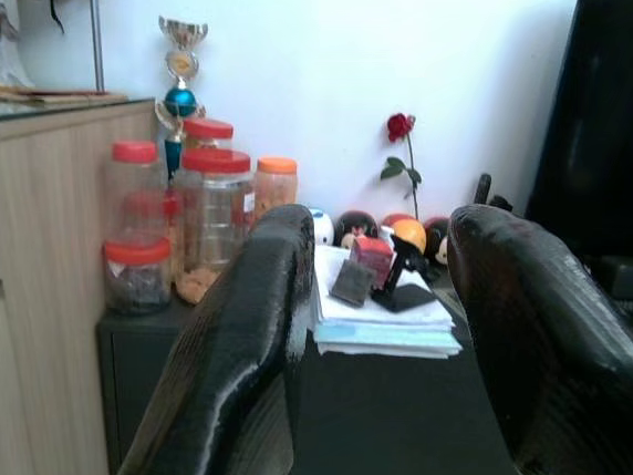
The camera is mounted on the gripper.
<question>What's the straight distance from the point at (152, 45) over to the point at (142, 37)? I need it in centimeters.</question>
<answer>2.4</answer>
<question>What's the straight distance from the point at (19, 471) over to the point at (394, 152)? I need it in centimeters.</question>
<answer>84.6</answer>
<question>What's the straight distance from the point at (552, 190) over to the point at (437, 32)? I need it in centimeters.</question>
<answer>40.1</answer>
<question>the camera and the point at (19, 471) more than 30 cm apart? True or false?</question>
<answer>True</answer>
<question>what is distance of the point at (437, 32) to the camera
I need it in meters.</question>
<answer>0.925</answer>
